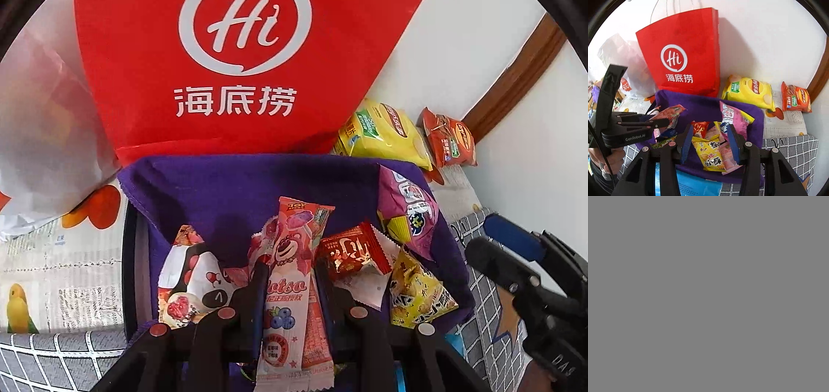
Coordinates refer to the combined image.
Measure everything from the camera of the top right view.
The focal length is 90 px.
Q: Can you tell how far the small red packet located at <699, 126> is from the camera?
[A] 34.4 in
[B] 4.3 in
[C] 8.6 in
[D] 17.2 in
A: [C]
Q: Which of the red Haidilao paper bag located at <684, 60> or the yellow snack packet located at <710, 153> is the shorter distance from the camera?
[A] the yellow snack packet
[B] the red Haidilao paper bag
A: [A]
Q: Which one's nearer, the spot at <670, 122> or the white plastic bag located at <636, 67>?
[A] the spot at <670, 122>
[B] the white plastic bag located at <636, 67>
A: [A]
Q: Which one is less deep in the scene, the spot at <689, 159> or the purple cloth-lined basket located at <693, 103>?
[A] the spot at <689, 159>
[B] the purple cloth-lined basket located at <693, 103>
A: [A]
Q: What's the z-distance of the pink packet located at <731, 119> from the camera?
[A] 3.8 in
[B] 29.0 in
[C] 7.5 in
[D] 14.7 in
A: [C]
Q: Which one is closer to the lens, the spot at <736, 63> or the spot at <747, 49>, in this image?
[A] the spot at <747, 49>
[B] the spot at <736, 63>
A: [A]
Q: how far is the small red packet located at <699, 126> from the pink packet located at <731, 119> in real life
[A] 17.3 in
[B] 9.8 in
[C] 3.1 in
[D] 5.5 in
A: [C]
